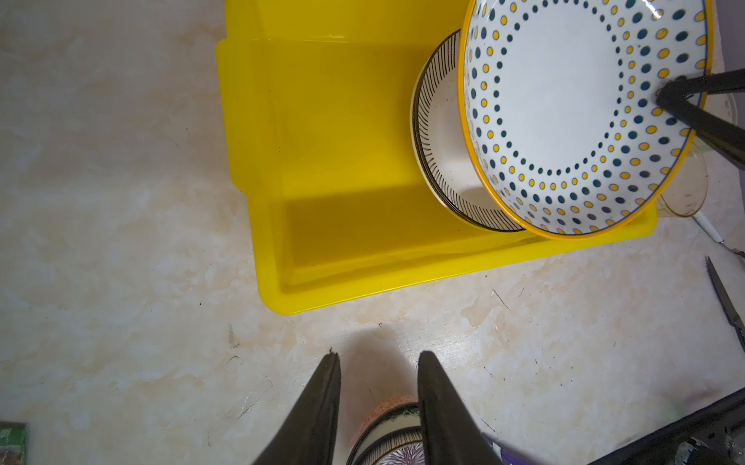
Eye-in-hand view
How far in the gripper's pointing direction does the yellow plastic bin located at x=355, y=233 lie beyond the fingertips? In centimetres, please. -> 17.9 centimetres
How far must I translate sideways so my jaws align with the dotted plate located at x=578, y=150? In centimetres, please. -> 16.5 centimetres right
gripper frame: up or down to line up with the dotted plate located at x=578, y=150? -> Up
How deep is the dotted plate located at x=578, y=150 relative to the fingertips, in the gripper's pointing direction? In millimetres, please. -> 148 millimetres
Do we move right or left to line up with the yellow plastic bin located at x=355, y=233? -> Left
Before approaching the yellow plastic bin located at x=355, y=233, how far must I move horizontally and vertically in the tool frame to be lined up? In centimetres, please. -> 1.8 centimetres left and 4.3 centimetres down
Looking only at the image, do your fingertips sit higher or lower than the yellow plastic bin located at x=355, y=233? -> Lower
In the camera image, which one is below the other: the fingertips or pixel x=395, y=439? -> Pixel x=395, y=439
